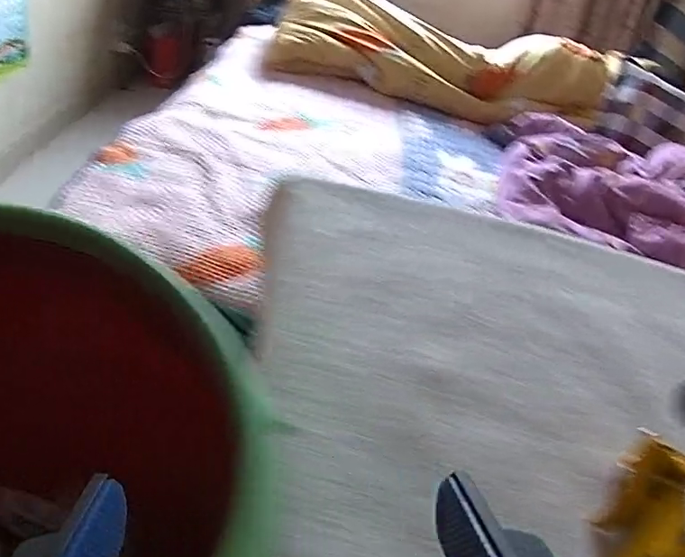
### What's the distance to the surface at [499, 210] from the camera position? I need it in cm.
Roughly 108.1 cm.

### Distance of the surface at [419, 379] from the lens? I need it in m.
Roughly 0.263 m.

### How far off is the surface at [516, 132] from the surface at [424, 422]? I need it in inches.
Roughly 53.6 in.

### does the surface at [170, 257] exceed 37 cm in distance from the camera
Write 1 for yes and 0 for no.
1

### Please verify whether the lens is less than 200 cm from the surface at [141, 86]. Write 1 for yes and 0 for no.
0

